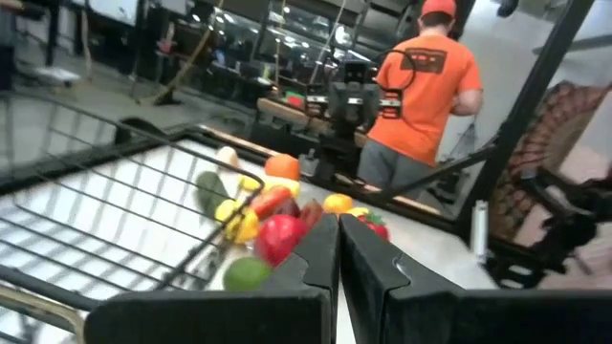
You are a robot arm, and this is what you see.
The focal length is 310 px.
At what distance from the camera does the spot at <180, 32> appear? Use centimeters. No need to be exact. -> 411 cm
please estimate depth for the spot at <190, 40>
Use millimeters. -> 4137 mm
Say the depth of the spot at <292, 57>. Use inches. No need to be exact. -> 163 in
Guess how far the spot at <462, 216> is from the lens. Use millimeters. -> 755 mm
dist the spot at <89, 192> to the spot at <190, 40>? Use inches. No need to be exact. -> 171 in
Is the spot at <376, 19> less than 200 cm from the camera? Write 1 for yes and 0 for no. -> 0
